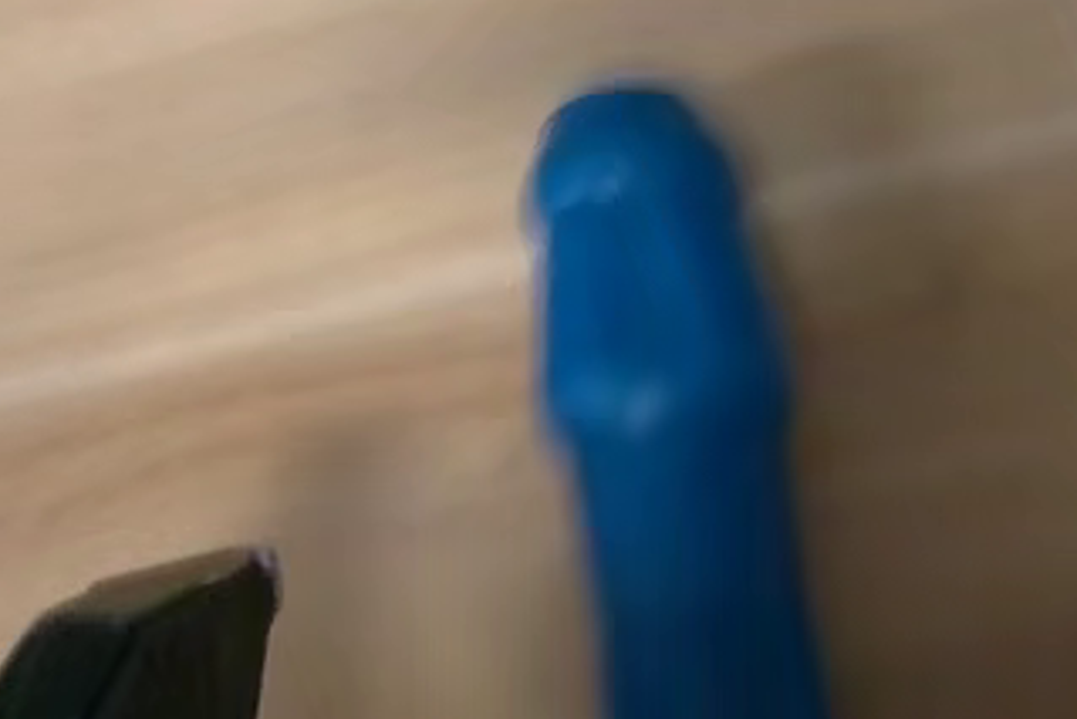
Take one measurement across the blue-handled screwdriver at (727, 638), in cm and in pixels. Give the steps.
Physical size ≈ 1.6 cm
Endpoints: (603, 658), (810, 625)
Size in the image = √((810 − 603)² + (658 − 625)²) = 210 px
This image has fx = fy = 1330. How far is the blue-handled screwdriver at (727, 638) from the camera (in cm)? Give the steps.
Depth = focal length × physical size / size in the image = 1330 × 1.6 / 210 = 10.1 cm
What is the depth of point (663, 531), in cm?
10.1
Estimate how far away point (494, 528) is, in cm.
11.7
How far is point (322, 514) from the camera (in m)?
0.121
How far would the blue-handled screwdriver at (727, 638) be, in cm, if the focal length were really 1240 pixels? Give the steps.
Depth = focal length × physical size / size in the image = 1240 × 1.6 / 210 = 9.4 cm
